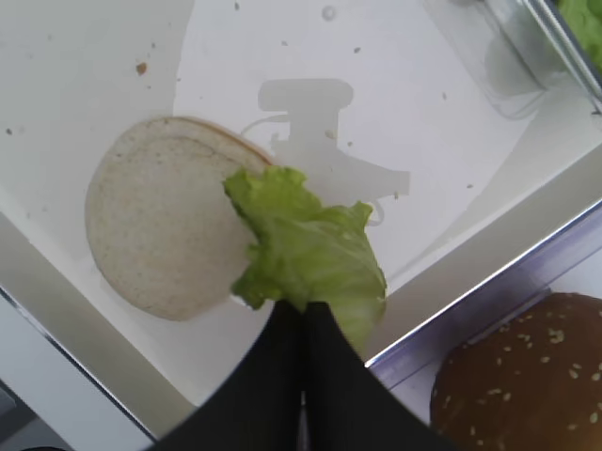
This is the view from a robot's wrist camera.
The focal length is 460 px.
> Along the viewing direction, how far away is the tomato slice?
I'd need a view that shows the tomato slice, and this one doesn't.
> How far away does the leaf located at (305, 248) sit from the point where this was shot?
Around 4.5 inches.
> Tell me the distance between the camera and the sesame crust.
Somewhere near 6.4 inches.
